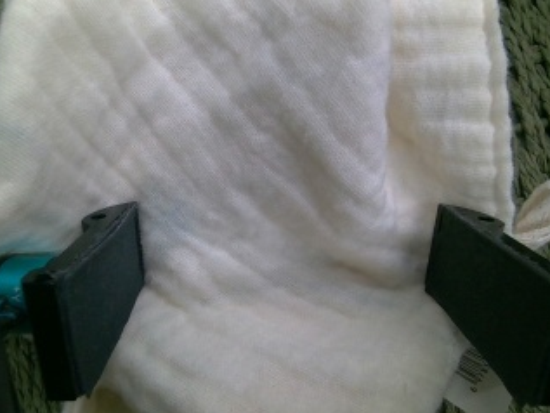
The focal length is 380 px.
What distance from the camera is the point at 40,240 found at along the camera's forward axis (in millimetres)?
91

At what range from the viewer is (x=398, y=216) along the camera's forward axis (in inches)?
4.09

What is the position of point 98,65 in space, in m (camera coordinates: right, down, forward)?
(-0.047, -0.037, 0.096)

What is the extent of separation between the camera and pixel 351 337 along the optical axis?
0.099m

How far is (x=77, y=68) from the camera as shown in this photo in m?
0.095

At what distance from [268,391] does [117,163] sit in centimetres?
6.9

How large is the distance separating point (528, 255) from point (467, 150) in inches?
1.49

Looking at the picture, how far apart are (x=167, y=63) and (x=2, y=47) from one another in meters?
0.042

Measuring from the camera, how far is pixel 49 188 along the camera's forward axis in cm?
9.1

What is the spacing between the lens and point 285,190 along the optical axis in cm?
10.3

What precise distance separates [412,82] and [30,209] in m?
0.105

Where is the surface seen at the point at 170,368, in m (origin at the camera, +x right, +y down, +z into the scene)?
(-0.026, 0.040, 0.092)

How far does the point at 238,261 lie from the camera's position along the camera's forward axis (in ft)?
0.334

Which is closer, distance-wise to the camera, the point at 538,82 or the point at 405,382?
the point at 405,382

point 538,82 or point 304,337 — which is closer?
point 304,337

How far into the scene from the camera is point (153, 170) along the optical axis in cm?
9.8

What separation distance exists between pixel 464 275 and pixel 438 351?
0.91 inches

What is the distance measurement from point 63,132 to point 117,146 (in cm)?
1.4

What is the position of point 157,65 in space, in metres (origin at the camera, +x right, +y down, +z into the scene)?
(-0.031, -0.038, 0.098)

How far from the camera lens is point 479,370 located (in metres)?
0.097
